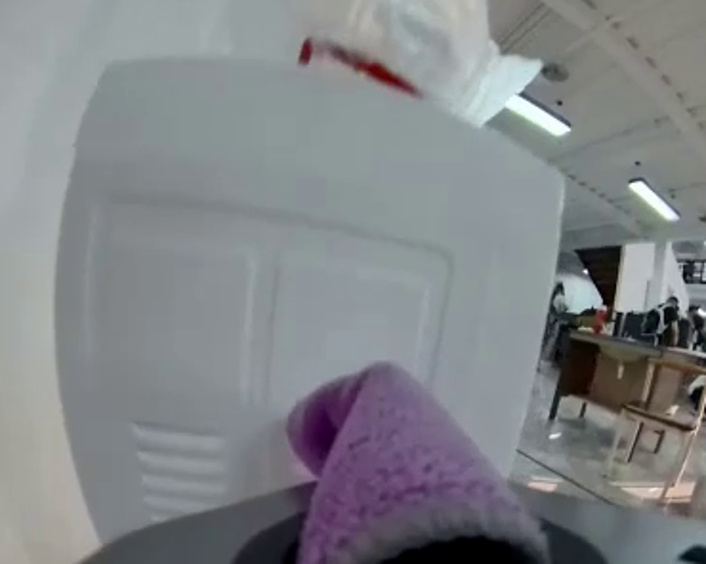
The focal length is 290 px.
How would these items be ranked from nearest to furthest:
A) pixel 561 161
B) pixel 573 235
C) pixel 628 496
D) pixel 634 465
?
pixel 628 496 → pixel 634 465 → pixel 561 161 → pixel 573 235

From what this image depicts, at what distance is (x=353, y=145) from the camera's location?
140mm

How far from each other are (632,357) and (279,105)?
2194 millimetres

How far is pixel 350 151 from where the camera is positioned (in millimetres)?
140

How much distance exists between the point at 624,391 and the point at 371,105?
234.7 centimetres

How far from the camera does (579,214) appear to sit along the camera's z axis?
3.94 meters

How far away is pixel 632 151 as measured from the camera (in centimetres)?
214.2

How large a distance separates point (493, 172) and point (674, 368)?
188.4cm

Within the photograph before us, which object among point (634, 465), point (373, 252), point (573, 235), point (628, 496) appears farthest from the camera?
point (573, 235)

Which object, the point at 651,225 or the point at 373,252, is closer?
the point at 373,252

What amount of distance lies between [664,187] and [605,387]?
3027mm

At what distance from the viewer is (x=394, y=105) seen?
0.14 metres

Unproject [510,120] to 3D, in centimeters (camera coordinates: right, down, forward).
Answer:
(156.4, -178.3, 261.2)

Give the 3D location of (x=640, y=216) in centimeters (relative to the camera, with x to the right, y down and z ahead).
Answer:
(446.0, -129.1, 321.0)

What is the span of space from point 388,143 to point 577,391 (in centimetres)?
251.5

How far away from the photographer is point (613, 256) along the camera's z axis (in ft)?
13.69

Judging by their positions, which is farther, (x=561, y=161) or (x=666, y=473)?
(x=561, y=161)

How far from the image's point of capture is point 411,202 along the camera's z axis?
143mm

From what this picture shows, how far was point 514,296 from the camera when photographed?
5.93 inches

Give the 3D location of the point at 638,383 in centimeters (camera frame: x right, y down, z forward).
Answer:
(186.7, 62.0, 123.2)

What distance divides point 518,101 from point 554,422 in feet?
8.60

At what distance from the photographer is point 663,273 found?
3.04m

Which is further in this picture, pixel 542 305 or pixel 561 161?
pixel 561 161
